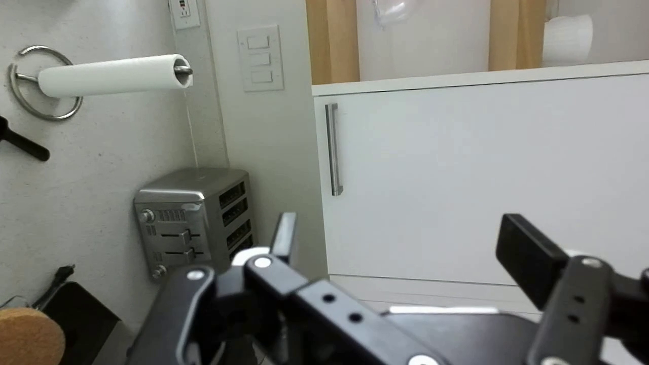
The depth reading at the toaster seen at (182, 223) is 34 inches.
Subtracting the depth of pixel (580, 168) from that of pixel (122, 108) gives 9 inches.
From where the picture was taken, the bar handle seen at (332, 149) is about 27 inches away.
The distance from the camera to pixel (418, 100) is 25 inches.
